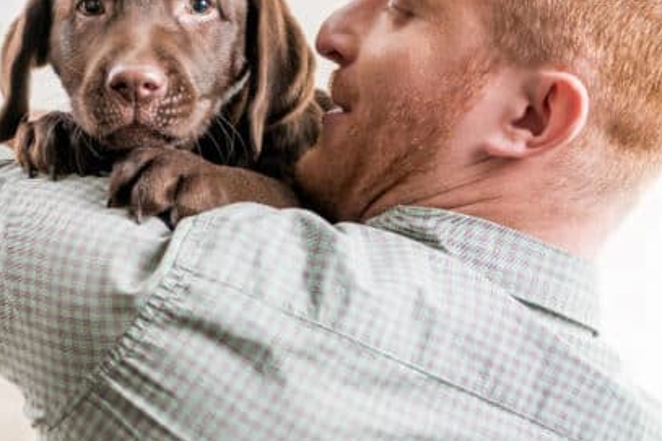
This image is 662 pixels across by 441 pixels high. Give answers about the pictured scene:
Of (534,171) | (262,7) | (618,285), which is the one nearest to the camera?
(534,171)

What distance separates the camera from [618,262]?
4016 millimetres

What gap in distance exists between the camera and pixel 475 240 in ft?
3.68

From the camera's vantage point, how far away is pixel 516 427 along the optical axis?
103 cm

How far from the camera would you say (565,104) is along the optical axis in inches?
44.2

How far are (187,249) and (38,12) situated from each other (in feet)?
1.59

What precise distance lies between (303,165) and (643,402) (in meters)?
0.39

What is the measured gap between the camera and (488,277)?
1.11 metres

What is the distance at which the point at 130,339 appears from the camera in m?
0.96

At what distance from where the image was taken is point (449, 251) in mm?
1110

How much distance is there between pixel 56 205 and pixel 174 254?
11 centimetres

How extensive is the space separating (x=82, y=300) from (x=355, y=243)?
0.67ft

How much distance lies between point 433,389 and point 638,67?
0.32 metres

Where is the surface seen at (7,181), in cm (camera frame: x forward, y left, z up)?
(105, 23, 3)

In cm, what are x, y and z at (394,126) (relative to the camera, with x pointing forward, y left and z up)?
(119, -5, 8)

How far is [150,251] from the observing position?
0.99 meters

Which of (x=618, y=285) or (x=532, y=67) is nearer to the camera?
(x=532, y=67)

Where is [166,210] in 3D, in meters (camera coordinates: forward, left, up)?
(1.09, 0.12, 0.01)

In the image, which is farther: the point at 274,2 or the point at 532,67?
the point at 274,2

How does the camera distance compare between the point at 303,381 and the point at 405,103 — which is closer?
the point at 303,381

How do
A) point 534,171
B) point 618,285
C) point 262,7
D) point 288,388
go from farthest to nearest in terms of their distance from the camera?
1. point 618,285
2. point 262,7
3. point 534,171
4. point 288,388

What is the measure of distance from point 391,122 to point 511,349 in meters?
0.24

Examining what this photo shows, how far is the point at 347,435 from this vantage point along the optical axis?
985mm
